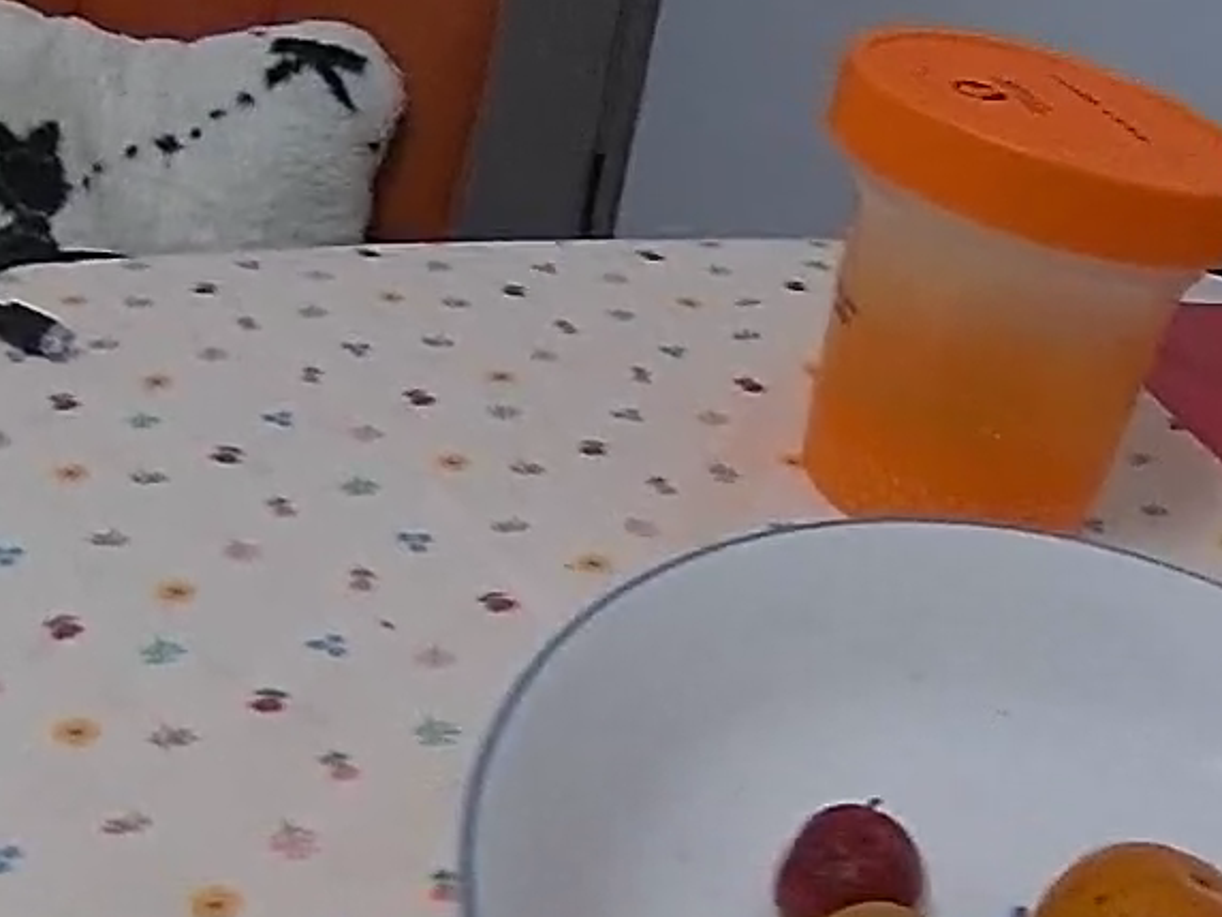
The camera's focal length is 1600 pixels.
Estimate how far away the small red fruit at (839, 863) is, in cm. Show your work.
True size ≈ 2.2 cm
Edge pixels: (776, 879), (916, 845)
Size in the image = √((916 − 776)² + (879 − 845)²) = 144 px
Depth = focal length × true size ÷ size in the image = 1600 × 2.2 ÷ 144 = 24.4 cm
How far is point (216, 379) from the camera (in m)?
0.37
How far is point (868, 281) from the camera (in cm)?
35.1
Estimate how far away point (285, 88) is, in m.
0.68
